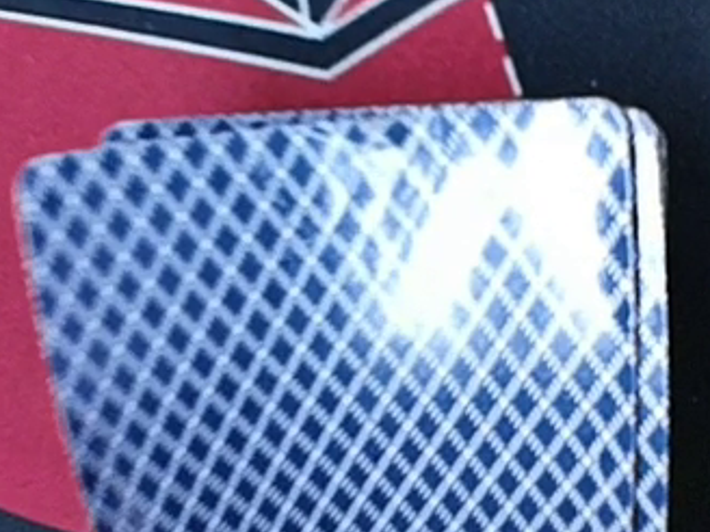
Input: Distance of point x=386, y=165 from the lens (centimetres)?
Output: Estimated at 6.5 centimetres.
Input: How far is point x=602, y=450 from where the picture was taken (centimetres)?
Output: I'd estimate 6.8 centimetres.
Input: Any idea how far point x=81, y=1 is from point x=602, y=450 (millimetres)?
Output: The distance is about 94 millimetres.
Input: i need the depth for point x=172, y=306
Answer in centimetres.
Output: Point x=172, y=306 sits about 6.9 centimetres away.
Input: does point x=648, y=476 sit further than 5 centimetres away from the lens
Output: yes
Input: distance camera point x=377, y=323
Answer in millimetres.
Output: I'd estimate 68 millimetres.
